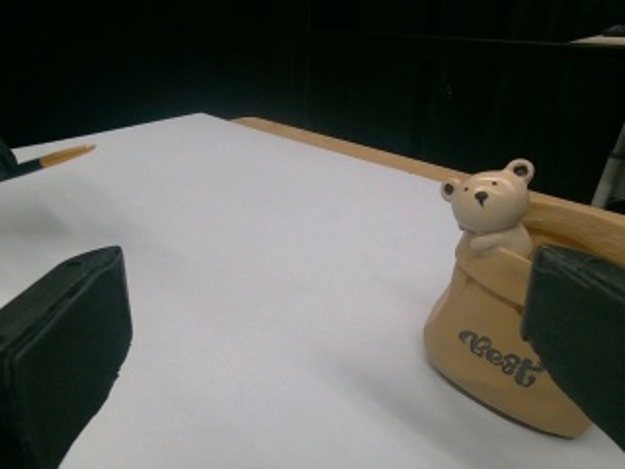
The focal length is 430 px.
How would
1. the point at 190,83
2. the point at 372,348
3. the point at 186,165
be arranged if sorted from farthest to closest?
the point at 190,83
the point at 186,165
the point at 372,348

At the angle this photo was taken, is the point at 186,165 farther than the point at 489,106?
No

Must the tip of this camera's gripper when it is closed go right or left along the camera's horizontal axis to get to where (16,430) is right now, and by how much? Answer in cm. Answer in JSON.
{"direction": "left", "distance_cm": 4.0}

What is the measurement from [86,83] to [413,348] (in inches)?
41.74

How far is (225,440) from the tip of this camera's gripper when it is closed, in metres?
0.111

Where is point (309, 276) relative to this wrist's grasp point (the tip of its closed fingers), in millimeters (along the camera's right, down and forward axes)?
(-4, 22, 175)

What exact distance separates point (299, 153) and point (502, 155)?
1810 millimetres

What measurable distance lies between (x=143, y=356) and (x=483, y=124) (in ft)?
6.989

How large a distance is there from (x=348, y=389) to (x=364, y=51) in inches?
52.75

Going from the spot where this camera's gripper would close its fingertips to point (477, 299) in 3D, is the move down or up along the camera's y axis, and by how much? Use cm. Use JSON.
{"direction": "down", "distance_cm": 2.1}

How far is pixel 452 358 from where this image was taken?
200 millimetres

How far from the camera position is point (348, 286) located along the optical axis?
0.916 ft

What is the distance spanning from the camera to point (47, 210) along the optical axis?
0.363m

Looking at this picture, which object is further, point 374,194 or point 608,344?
point 374,194

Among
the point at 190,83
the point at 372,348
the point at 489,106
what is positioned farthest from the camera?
the point at 489,106

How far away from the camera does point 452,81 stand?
1.558m

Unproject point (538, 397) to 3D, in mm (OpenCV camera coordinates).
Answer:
(92, 67, 179)

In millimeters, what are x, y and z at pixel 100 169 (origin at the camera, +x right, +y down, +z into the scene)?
(-233, -72, 453)

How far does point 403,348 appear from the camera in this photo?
23.1cm

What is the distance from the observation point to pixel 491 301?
0.176 metres

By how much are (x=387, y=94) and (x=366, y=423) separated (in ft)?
4.798

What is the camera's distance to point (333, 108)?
1.510m

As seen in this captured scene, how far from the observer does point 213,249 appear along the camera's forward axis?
314 mm

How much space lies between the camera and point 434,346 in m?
0.210

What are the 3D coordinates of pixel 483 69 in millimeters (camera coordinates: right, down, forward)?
(769, -746, 1959)

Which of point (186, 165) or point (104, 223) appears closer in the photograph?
point (104, 223)

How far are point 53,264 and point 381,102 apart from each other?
1387 millimetres
